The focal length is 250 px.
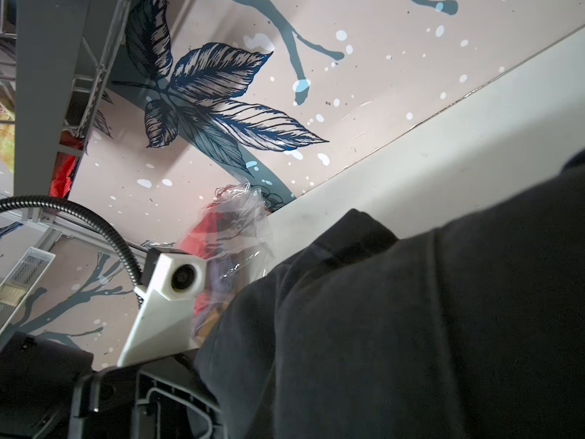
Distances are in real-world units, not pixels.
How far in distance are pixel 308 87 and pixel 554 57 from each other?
298 millimetres

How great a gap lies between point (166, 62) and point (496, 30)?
1.522 feet

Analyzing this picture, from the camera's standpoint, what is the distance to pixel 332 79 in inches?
14.88

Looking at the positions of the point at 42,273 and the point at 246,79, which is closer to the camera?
the point at 246,79

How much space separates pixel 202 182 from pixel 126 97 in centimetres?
20.6

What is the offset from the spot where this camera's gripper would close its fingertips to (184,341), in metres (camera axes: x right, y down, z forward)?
(-0.095, 0.045, 0.116)

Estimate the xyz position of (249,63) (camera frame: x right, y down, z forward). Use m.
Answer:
(-0.066, -0.224, 0.380)

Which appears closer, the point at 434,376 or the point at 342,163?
the point at 434,376

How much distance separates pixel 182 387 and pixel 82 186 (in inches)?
28.60

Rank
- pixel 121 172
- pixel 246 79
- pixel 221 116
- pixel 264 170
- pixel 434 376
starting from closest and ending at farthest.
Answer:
pixel 434 376 → pixel 246 79 → pixel 221 116 → pixel 264 170 → pixel 121 172

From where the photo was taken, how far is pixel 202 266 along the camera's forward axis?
0.692 ft

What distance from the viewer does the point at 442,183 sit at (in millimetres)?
289

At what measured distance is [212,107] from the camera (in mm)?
446

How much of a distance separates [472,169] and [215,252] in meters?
0.424

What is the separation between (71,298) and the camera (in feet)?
2.453

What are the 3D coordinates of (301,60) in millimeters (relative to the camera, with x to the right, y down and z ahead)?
(14, -222, 367)

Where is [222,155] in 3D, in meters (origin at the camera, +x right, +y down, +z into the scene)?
(-0.147, -0.127, 0.528)

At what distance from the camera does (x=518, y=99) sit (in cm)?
26.5

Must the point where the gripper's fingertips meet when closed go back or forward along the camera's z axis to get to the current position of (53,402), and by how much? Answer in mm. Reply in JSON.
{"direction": "forward", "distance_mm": 98}

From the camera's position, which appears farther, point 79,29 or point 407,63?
point 407,63

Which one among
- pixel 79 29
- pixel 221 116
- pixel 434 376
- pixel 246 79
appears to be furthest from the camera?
pixel 221 116

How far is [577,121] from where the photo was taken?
0.703 feet

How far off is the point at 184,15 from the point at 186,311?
0.365 metres

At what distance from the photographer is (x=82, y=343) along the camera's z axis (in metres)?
0.732

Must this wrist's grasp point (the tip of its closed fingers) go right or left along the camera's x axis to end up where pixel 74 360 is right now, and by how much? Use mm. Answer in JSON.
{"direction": "left", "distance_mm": 188}

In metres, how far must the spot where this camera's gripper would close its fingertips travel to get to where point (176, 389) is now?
0.101

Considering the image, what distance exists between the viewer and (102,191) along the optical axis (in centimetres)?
67.1
